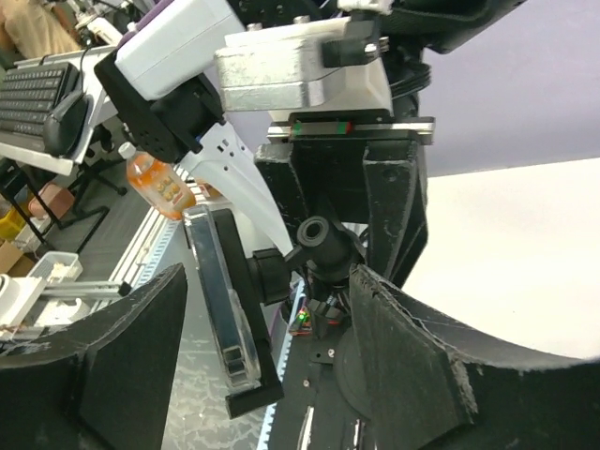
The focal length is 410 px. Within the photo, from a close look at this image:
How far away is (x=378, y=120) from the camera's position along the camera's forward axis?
190 millimetres

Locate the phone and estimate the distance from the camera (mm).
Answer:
(216, 281), 152 mm

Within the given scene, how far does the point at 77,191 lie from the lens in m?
2.94

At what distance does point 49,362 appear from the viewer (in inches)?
2.31

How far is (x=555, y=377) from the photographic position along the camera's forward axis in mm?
46

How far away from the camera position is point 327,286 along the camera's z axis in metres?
0.23

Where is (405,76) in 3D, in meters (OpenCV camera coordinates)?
(0.058, -0.083, 0.230)

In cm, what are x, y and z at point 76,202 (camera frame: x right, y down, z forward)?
(-169.2, -17.4, 294.2)

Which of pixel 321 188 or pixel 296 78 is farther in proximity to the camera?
pixel 321 188

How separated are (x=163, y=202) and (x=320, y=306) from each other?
707 mm

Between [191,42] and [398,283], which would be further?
[191,42]

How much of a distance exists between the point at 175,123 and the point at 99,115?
0.702 feet

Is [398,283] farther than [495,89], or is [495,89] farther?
[495,89]

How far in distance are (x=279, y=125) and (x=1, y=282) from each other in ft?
3.02

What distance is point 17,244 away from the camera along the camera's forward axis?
2.60m

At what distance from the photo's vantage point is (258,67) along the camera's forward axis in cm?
14.4

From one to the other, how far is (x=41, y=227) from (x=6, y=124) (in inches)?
96.88

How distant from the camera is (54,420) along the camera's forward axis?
58 mm
